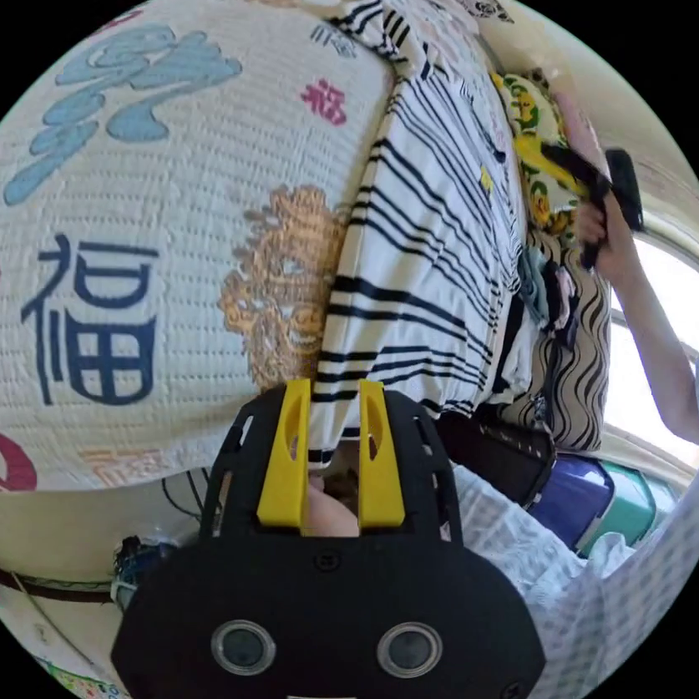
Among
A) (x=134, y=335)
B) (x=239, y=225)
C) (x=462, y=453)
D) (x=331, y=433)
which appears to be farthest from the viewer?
(x=462, y=453)

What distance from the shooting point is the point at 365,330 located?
0.707 ft

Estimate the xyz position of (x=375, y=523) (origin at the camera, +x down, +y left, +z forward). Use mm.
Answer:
(50, -8, 56)

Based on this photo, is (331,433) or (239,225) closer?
(239,225)

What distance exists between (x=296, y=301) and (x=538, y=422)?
142.8 cm

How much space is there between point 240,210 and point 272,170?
40mm

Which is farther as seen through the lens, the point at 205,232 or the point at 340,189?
the point at 340,189

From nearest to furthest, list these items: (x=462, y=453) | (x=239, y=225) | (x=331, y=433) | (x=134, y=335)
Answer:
(x=134, y=335)
(x=239, y=225)
(x=331, y=433)
(x=462, y=453)

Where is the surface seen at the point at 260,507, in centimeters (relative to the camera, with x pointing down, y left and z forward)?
(4.7, 2.7, 5.7)

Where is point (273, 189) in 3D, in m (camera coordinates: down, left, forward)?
(-0.115, 0.051, 0.141)

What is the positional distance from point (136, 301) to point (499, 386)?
115.4 cm

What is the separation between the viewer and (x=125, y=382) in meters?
0.092

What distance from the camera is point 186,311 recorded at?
118 millimetres

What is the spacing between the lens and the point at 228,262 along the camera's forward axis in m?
0.134

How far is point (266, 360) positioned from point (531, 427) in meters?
1.432

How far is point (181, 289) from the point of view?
114mm

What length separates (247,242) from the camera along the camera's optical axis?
0.460 ft

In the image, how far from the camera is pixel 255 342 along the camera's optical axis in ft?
0.510

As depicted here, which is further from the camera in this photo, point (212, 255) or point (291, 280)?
point (291, 280)

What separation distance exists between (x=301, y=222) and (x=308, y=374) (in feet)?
0.401

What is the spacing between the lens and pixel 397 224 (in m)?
0.223

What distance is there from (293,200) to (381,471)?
182 mm

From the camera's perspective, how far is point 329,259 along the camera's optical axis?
0.194m
